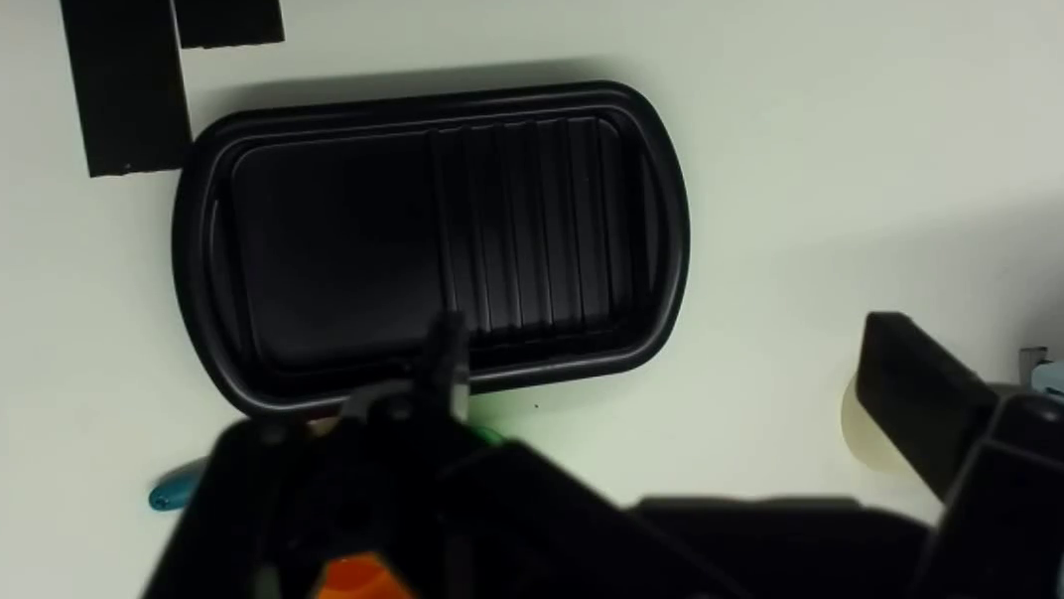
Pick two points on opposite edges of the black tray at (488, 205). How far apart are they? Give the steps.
True size ≈ 26.3 cm
Edges: (174, 272), (688, 229)
Apparent size = √((688 − 174)² + (272 − 229)²) = 516 px
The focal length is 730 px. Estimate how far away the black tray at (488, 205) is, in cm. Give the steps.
Depth = focal length × true size ÷ apparent size = 730 × 26.3 ÷ 516 = 37.2 cm
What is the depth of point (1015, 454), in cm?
9.6
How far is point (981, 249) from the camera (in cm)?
45.0
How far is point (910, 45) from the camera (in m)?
0.425
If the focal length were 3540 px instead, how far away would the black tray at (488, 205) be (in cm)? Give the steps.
Depth = focal length × true size ÷ apparent size = 3540 × 26.3 ÷ 516 = 180.4 cm
